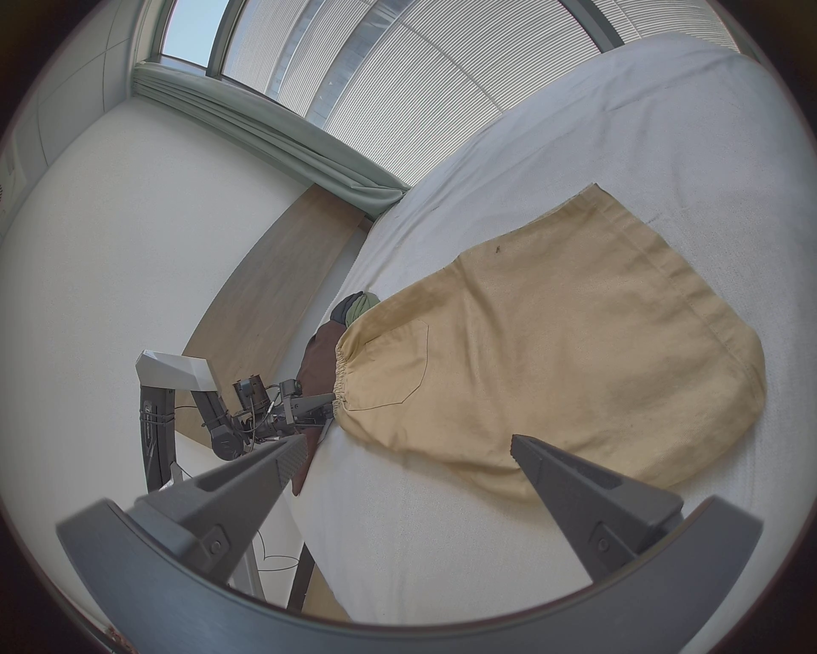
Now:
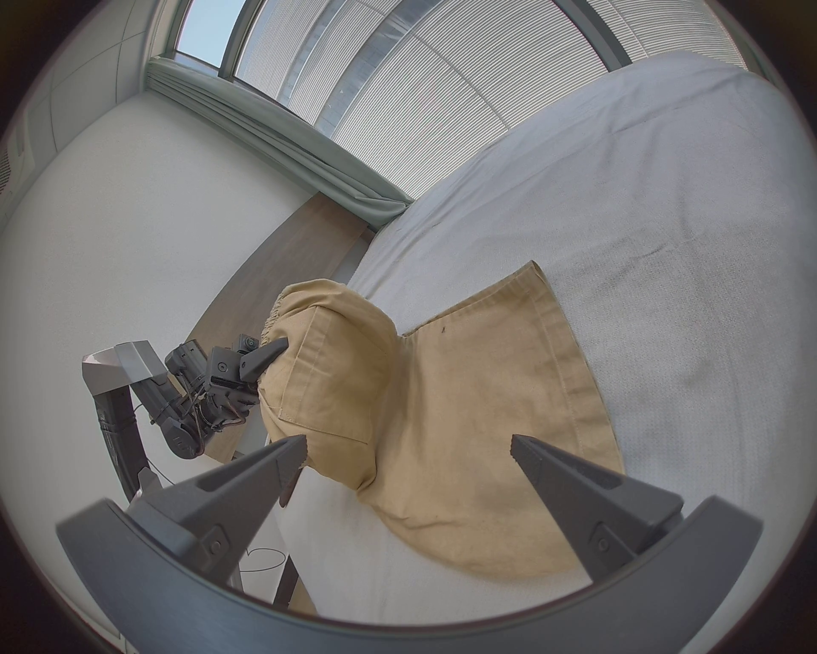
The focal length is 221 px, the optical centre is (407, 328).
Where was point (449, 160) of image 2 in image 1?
[444, 145]
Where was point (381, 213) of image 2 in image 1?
[379, 201]
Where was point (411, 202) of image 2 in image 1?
[408, 189]
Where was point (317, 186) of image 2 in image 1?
[312, 178]
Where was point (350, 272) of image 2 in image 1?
[350, 261]
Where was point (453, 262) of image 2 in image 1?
[456, 242]
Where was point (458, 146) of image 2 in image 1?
[452, 131]
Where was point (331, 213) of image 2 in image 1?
[327, 204]
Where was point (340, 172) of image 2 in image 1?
[335, 163]
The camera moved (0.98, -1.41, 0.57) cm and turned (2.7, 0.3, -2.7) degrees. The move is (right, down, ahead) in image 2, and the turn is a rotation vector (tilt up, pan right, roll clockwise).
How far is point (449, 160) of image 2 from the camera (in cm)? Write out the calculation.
Same point in image 1: (444, 145)
Lens distortion: too large to triangulate
Depth ≈ 98.9 cm
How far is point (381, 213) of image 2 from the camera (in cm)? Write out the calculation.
Same point in image 1: (379, 201)
Lens distortion: too large to triangulate
Depth ≈ 119.0 cm
